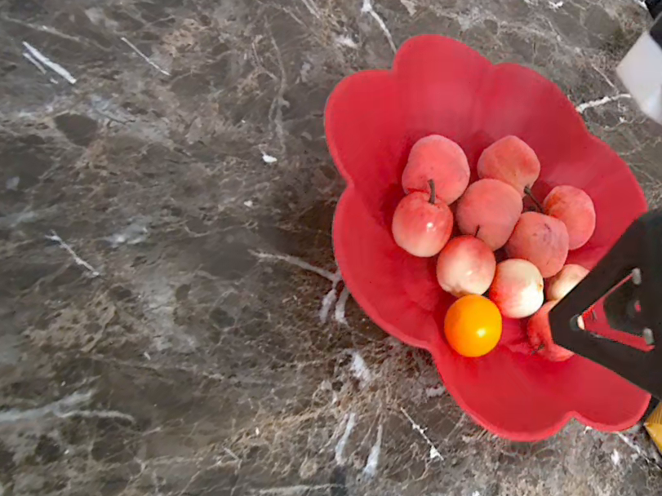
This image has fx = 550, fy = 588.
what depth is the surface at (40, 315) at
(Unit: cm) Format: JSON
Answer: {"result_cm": 26.7}
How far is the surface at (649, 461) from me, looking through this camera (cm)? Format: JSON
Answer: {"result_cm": 33.0}
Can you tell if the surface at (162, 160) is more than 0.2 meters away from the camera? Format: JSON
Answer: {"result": true}
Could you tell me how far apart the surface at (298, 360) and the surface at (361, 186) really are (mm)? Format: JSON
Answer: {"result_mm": 91}
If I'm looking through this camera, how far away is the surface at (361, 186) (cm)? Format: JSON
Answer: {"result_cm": 30.4}
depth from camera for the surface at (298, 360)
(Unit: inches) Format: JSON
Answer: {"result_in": 11.4}
